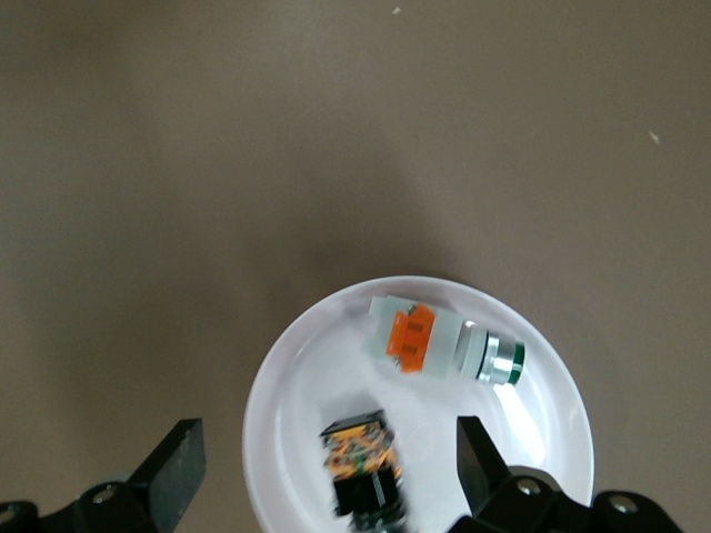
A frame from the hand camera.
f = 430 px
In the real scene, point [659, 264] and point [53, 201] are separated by 384 millimetres, point to point.
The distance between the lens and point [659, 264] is 230 millimetres.
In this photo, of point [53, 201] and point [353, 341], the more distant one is point [53, 201].
